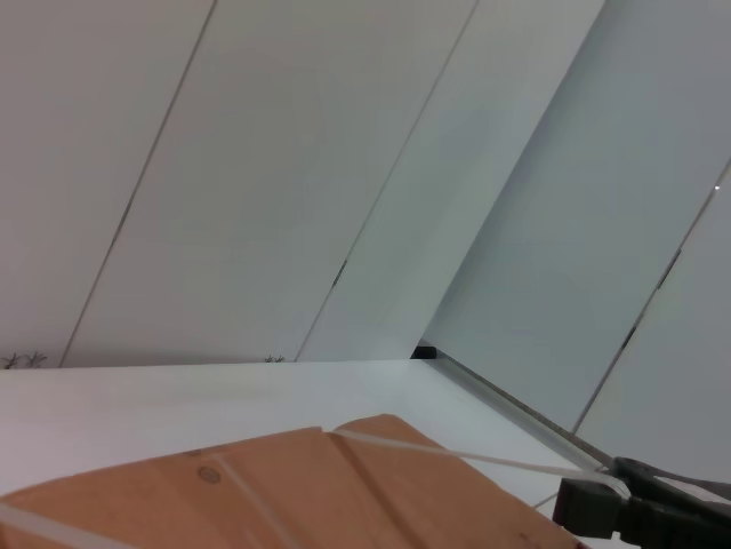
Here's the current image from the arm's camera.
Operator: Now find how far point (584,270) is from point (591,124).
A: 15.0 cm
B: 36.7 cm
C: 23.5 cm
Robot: C: 23.5 cm
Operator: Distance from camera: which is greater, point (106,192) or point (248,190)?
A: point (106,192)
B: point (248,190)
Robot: B: point (248,190)
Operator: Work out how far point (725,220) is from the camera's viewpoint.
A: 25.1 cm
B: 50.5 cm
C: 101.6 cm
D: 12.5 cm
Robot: C: 101.6 cm
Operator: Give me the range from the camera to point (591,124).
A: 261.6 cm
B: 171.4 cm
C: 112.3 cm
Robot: C: 112.3 cm
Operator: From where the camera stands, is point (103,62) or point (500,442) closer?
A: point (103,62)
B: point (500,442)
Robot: A: point (103,62)
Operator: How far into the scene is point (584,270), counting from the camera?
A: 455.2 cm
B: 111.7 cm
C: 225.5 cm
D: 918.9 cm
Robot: B: 111.7 cm
